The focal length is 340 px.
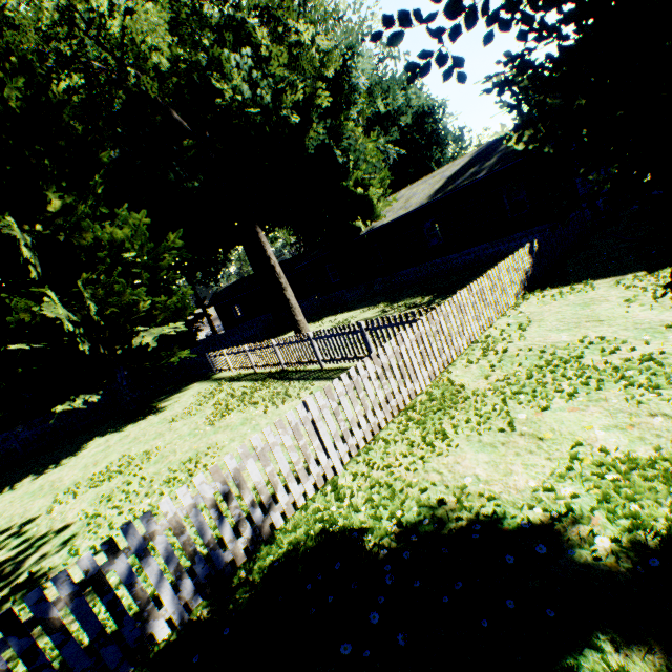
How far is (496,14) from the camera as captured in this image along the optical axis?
218 cm

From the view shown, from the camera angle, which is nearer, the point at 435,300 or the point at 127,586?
the point at 127,586

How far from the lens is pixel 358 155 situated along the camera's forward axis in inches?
907

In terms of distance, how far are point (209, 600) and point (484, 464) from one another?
354 cm

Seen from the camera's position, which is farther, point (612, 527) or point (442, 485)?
point (442, 485)

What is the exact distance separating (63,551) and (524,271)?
1328 cm

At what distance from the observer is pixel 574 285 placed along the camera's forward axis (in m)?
9.39

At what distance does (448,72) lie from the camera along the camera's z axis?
2439 millimetres

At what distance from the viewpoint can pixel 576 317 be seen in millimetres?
7305

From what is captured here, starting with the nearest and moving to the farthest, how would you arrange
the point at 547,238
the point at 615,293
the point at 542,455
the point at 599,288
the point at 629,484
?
the point at 629,484 → the point at 542,455 → the point at 615,293 → the point at 599,288 → the point at 547,238

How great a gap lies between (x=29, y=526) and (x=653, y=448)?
12.0 m

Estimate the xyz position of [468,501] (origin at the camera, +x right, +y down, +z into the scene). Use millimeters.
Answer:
(1465, 1825, 3707)

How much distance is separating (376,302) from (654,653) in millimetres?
19832

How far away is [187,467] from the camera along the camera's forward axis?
770 centimetres

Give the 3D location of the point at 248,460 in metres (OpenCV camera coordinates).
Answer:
(-1.10, 1.57, 4.23)

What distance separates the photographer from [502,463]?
406cm

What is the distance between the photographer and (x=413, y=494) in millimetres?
4047

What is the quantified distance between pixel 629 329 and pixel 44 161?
20.3 metres

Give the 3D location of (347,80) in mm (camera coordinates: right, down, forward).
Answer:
(762, -17668, 23219)

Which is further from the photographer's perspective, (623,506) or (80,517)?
(80,517)

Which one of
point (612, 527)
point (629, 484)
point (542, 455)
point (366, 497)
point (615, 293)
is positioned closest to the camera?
point (612, 527)

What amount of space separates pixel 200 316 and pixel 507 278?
15739mm

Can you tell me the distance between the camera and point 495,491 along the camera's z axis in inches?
144
